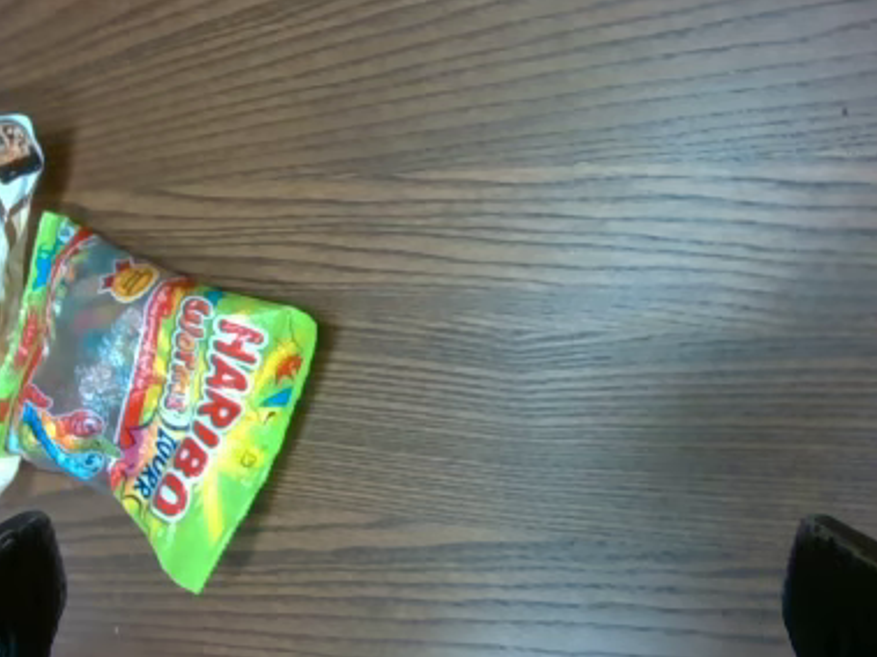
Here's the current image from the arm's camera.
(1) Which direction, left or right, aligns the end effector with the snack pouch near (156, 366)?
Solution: The snack pouch near (156, 366)? left.
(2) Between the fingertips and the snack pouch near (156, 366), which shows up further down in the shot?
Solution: The fingertips are further down in the shot.
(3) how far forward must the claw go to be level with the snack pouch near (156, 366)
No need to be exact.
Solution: 25 centimeters.
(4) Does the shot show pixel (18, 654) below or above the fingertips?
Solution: Pixel (18, 654) appears below the fingertips in the shot.
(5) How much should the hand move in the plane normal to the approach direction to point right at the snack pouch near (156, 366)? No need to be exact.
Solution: Go 13 centimeters left and 12 centimeters down.
